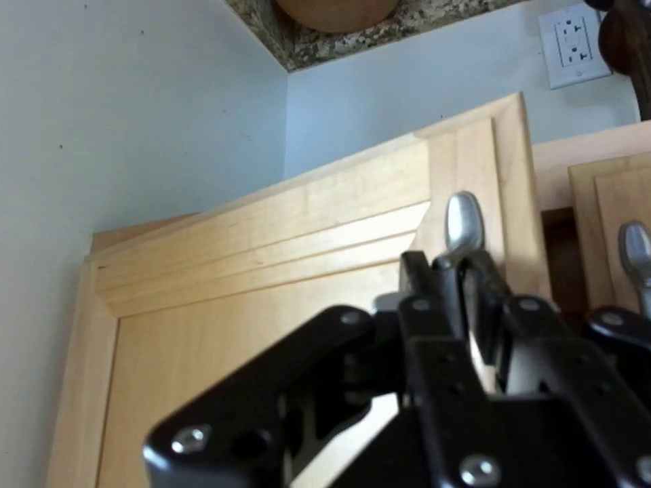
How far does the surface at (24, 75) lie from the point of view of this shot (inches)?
I'd estimate 16.3 in.
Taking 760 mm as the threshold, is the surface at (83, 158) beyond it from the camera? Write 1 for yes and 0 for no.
0
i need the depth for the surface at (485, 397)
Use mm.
The depth is 85 mm.
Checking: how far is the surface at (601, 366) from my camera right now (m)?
Roughly 0.093 m.
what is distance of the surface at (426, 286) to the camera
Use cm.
13.9 cm or so.
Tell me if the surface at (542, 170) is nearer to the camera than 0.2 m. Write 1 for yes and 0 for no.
0
